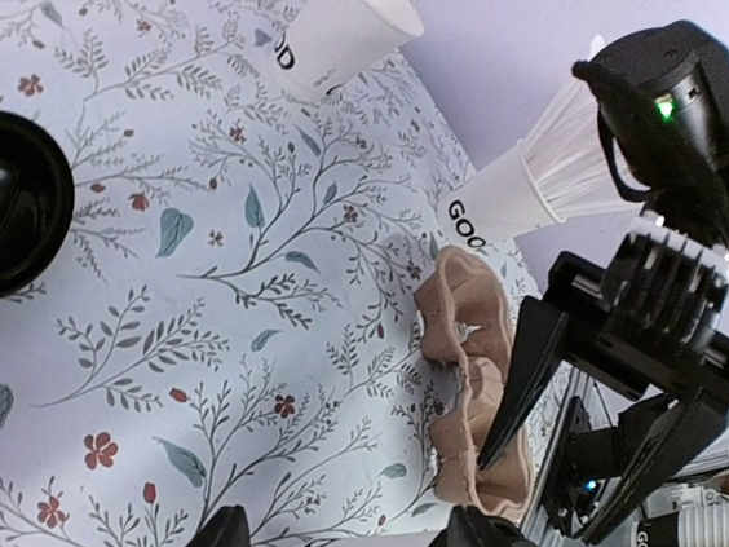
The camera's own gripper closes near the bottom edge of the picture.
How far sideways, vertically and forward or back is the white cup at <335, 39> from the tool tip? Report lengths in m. Left 0.011m, up 0.140m and forward 0.276m.
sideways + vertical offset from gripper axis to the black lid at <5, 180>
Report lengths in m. Left 0.160m and up 0.071m.
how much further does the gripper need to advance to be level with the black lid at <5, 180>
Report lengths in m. 0.103m.
